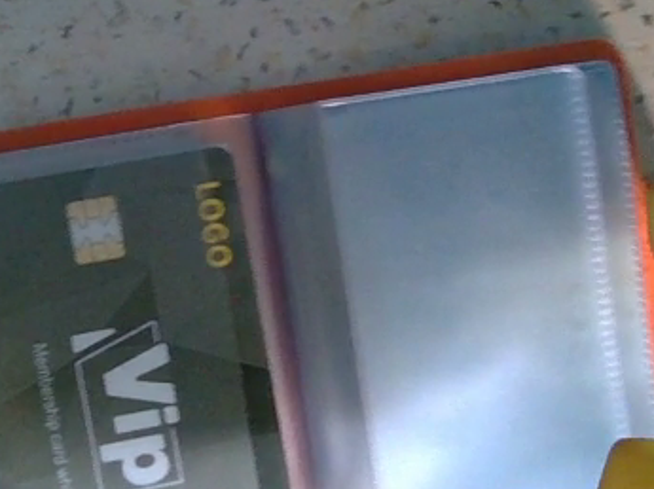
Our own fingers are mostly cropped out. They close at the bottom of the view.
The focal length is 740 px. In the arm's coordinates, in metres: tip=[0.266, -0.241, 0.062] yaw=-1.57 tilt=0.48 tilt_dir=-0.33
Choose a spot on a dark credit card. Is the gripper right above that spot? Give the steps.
Dark credit card: pixel (97, 287)
Where the gripper would land: (196, 394)
Error right in the image ≈ -0.018 m
Error up in the image ≈ 0.020 m
Image right, in the arm's axes = (cos(yaw), sin(yaw)) = (cos(-1.57), sin(-1.57)) = (0.001, -1.000)
Image up, in the arm's axes = (-sin(yaw), cos(yaw)) = (1.000, 0.001)
Move = error right · image right + error up · image up = -0.018 · (0.001, -1.000) + 0.020 · (1.000, 0.001) = (0.020, 0.018) m
Target = tip + move = (0.266, -0.241) + (0.020, 0.018) = (0.286, -0.223) m
Distance to move = √(0.020² + 0.018²) = 0.027 m
Lined up (within 0.02 m)? 0.027 ≥ 0.02, so no
